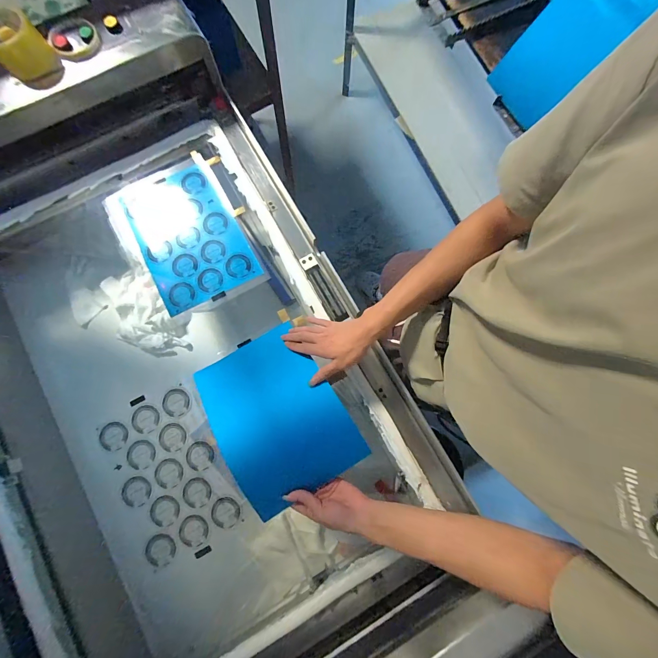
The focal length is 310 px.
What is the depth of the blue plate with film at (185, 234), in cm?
67.6
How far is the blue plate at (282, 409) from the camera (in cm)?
58.6
